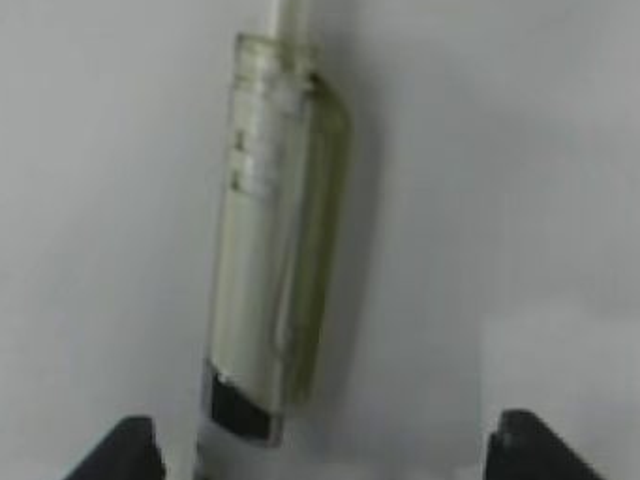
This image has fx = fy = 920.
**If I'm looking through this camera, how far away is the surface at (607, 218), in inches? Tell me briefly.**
Somewhere near 4.9 inches.

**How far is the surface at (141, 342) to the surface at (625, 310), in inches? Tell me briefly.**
It comes to 2.6 inches.

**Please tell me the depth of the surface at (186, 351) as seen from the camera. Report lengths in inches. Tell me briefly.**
Roughly 5.0 inches from the viewpoint.

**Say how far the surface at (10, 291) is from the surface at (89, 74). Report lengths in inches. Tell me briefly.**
Somewhere around 1.3 inches.

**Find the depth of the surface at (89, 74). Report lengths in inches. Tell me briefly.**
The surface at (89, 74) sits about 4.7 inches away.

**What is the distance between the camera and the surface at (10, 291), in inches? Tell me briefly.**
About 5.0 inches from the camera.

